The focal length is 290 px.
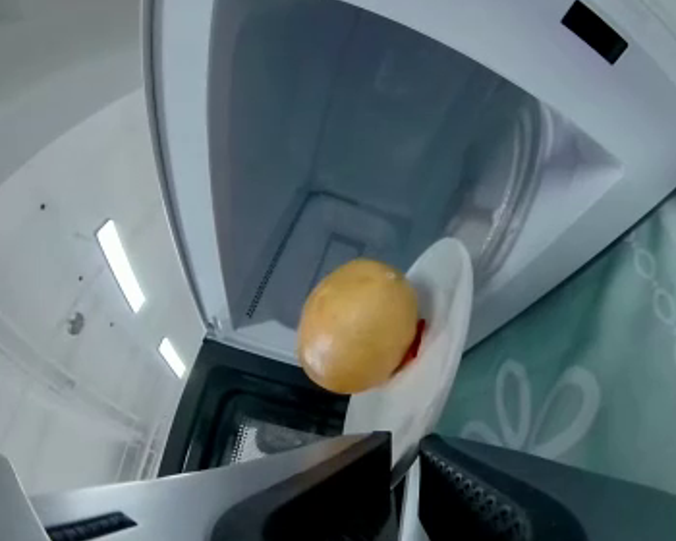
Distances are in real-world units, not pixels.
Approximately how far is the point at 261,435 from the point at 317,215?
11.53 inches

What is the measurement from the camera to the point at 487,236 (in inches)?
7.18

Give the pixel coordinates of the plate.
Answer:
(441, 325)

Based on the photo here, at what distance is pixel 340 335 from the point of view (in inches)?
5.73

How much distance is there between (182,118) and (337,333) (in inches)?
4.91

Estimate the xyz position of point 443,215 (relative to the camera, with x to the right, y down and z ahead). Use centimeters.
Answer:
(11.2, -6.1, 29.9)

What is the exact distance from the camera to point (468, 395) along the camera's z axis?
224 millimetres

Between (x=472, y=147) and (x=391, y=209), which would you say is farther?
(x=391, y=209)

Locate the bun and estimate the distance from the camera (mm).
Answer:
[360, 325], 143 mm

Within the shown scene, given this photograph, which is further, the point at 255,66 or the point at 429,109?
the point at 429,109

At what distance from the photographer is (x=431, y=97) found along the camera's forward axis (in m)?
0.315

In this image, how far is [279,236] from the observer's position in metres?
0.363

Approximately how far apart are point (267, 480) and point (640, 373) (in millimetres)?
158

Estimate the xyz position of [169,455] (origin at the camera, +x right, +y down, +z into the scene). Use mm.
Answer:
(-161, 160, 230)

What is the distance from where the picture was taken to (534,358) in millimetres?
160

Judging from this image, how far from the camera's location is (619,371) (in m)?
0.094

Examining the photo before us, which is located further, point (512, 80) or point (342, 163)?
point (342, 163)

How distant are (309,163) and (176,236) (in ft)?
0.817

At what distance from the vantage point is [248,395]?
0.903 feet
